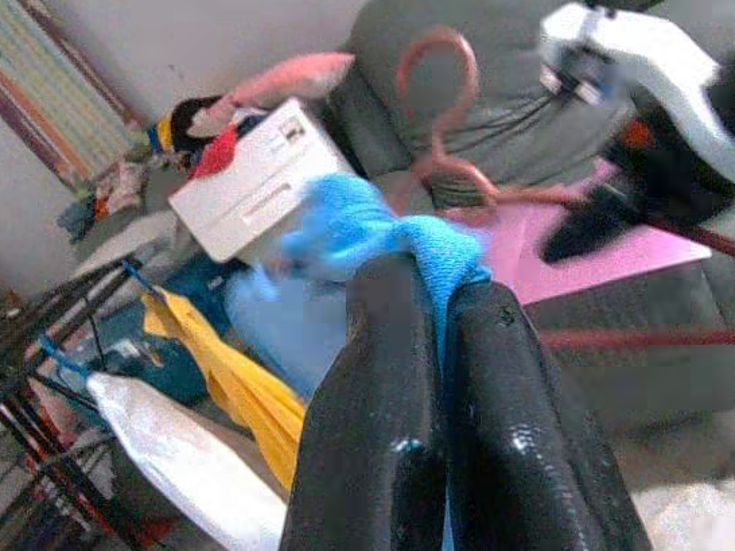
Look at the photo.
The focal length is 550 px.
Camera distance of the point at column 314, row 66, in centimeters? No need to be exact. 113 centimeters.
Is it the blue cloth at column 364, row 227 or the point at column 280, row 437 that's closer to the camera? The blue cloth at column 364, row 227.
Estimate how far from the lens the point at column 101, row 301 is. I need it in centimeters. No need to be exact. 77 centimeters.
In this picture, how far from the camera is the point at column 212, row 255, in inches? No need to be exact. 45 inches.
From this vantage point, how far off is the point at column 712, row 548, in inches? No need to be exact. 33 inches.
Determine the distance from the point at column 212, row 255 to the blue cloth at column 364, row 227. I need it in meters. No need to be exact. 1.06 meters.
